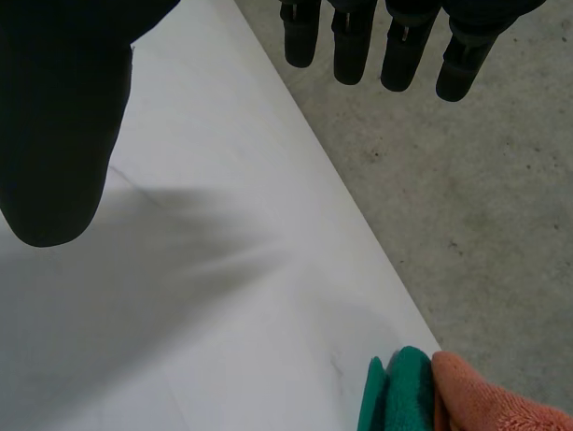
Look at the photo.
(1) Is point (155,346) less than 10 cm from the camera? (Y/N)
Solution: N
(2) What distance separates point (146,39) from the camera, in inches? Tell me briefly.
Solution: Seen from the camera, point (146,39) lies at a depth of 12.9 in.
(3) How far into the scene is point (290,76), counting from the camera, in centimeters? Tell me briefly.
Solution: In camera coordinates, point (290,76) has a depth of 71.8 cm.
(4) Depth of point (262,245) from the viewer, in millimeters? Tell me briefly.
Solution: The z-distance from the camera to point (262,245) is 311 mm.
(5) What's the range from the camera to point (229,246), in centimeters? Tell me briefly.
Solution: In camera coordinates, point (229,246) has a depth of 27.0 cm.
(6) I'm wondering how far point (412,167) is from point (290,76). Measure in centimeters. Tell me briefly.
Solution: The distance of point (290,76) from point (412,167) is about 29.4 cm.
